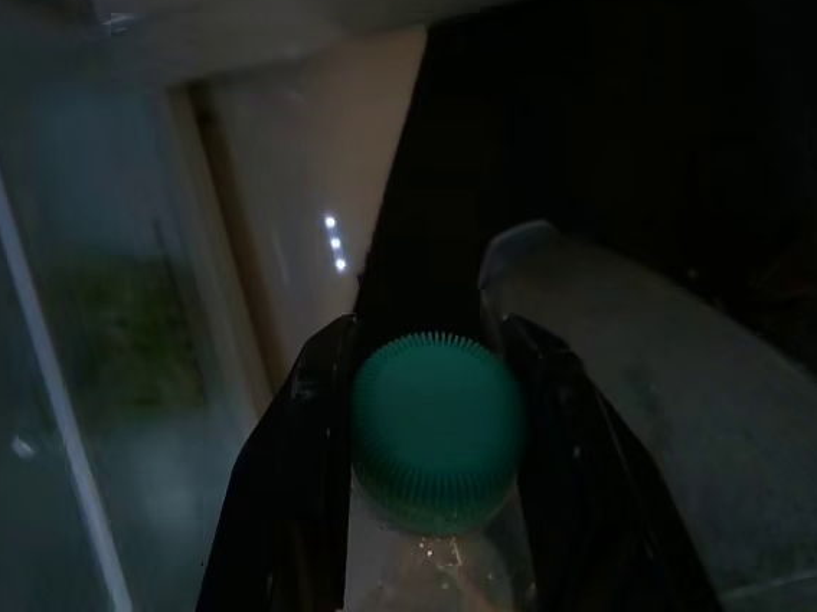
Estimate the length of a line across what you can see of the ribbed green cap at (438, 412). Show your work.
Actual size: about 3.1 cm
Opposite edges: (438, 334), (438, 533)
Apparent size = 533 - 334 = 199 px
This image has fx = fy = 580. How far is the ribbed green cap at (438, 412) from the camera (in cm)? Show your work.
Distance from the camera = focal length * actual size / apparent size = 580 * 3.1 / 199 = 9.0 cm
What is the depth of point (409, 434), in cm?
8.7
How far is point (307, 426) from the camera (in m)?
0.076
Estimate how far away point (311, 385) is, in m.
0.082
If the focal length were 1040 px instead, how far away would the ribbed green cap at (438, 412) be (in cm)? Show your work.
Distance from the camera = focal length * actual size / apparent size = 1040 * 3.1 / 199 = 16.2 cm
